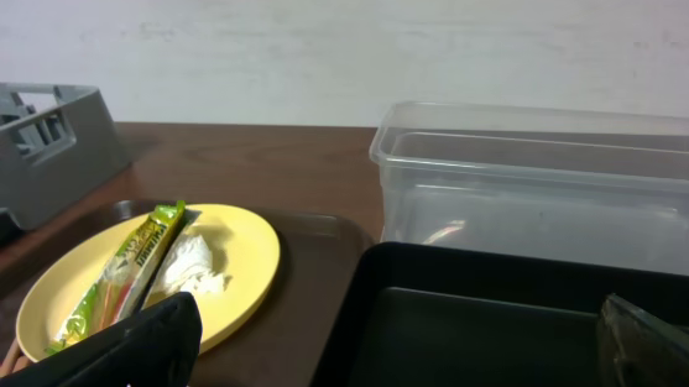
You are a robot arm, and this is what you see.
The left/right gap between the gripper fingers and the long green-and-orange snack wrapper measures 0.198 meters left.
Compared with the jaws, the yellow plate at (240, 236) is off to the left.
To be level with the long green-and-orange snack wrapper, the gripper must still advance 0.149 meters.
